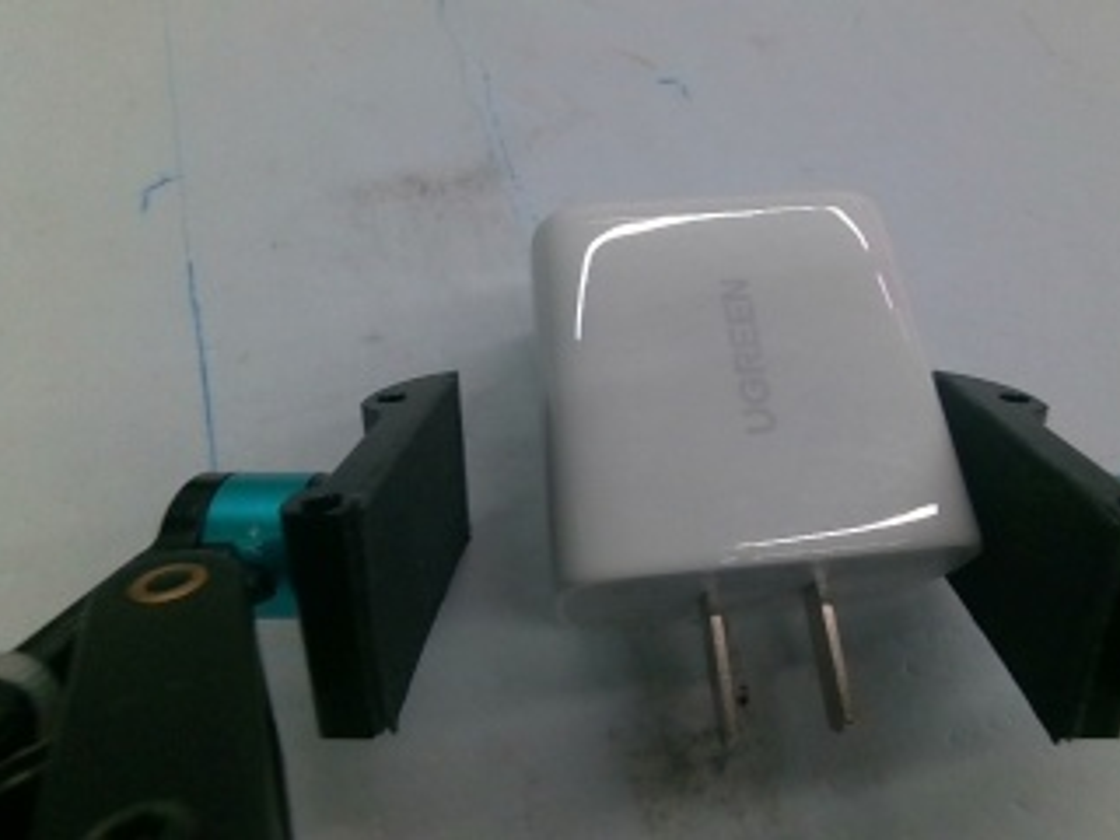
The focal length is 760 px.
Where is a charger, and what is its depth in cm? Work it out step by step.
Pixel: (757, 474)
Endpoints: (551, 479), (949, 450)
Size in pixels = sqrt((949 - 551)^2 + (479 - 450)^2) = 399 px
True size ≈ 4.1 cm
Distance from the camera = focal length * true size / size in pixels = 760 * 4.1 / 399 = 7.8 cm
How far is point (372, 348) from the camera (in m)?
0.118
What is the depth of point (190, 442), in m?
0.110
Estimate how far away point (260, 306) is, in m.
0.121
